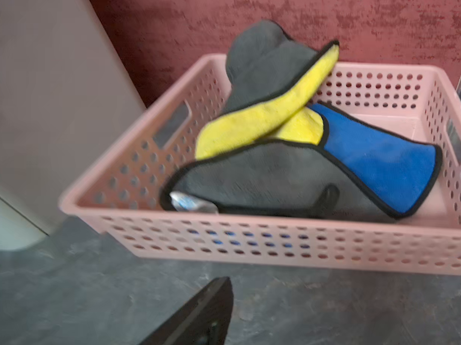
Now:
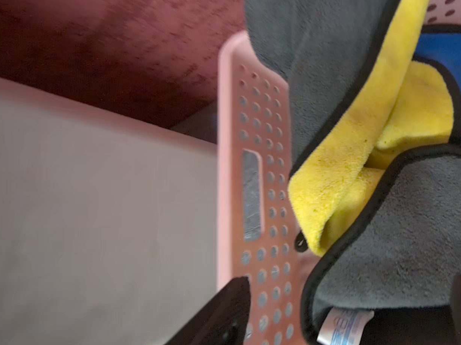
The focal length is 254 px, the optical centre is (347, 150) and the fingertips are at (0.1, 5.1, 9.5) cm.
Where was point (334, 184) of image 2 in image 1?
[234, 133]
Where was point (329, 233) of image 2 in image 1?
[218, 152]
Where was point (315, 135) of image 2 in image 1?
[237, 107]
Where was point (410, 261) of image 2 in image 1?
[261, 183]
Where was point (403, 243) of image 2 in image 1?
[262, 173]
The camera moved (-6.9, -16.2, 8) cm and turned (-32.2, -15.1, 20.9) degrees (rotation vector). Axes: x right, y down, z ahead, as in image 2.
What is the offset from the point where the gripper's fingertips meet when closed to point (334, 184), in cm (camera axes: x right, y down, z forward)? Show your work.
In image 1: (234, 133)
Lens distortion: small
With the camera's turn undone = (234, 133) rotated by (32.2, 15.1, -20.9) degrees = (269, 15)
Shift in y = 15 - 184 = -169 px
Pixels from centre = 15 - 150 = -135 px
Depth = (focal length × move down - pixels from centre × move ahead) / shift = (254 × (-16.2) - (-135) × 8) / (-169) = (-4114.8 - (-1080)) / (-169) = -3034.8 / (-169) = 18.0 cm
Right of the camera ≈ -0.9 cm
Down from the camera ≈ 2.2 cm
Offset = (right, down, depth) - fingertips = (-0.9, 2.2, 18.0) - (0.1, 5.1, 9.5) = (-1.0, -2.9, 8.5) cm
Between the fingers? no
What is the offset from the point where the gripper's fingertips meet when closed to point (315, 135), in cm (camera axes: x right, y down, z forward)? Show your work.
In image 1: (237, 107)
Lens distortion: small
With the camera's turn undone = (237, 107) rotated by (32.2, 15.1, -20.9) degrees = (256, -17)
Shift in y = -17 - 135 = -152 px
Pixels from centre = -17 - 150 = -167 px
Depth = (focal length × move down - pixels from centre × move ahead) / shift = (254 × (-16.2) - (-167) × 8) / (-152) = (-4114.8 - (-1336)) / (-152) = -2778.8 / (-152) = 18.3 cm
Right of the camera = (x - centre x) × depth / focal length = (315 - 347) × 18.3 / 254 = -2.3 cm
Down from the camera = (y - centre y) × depth / focal length = (135 - 150) × 18.3 / 254 = -1.1 cm
Offset = (right, down, depth) - fingertips = (-2.3, -1.1, 18.3) - (0.1, 5.1, 9.5) = (-2.4, -6.2, 8.8) cm
Between the fingers? no
